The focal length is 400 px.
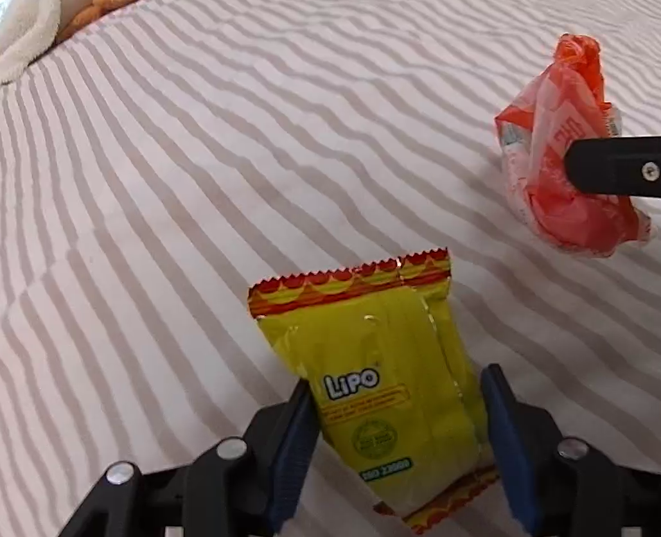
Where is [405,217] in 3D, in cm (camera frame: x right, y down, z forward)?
(3.7, -2.6, 19.4)

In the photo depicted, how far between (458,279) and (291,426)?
0.109m

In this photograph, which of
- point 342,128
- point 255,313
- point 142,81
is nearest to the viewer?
point 255,313

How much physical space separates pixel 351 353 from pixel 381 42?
0.288 metres

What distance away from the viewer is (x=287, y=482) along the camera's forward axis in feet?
0.255

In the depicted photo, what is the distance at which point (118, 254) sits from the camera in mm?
204

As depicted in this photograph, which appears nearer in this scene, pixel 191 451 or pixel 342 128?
pixel 191 451

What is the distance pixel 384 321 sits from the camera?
4.19 inches

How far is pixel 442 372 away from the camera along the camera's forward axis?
10.2 centimetres

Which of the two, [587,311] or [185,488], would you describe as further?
[587,311]

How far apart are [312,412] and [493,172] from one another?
0.170m

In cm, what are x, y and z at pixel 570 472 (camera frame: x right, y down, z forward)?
(4.5, 4.1, 5.9)

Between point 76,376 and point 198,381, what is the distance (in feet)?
0.259

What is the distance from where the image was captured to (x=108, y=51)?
0.373m

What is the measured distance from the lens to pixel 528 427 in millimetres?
77

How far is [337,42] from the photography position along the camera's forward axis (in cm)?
29.9

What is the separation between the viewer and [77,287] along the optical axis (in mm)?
196

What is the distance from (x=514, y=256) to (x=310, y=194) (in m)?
0.108

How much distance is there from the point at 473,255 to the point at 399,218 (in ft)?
0.136

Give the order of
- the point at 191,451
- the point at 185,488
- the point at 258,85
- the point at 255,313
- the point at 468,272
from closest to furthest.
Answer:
the point at 185,488
the point at 255,313
the point at 191,451
the point at 468,272
the point at 258,85

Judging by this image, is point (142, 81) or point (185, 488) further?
point (142, 81)

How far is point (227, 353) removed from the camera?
0.166 m

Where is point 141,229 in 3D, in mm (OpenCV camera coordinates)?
(-111, -22, 211)
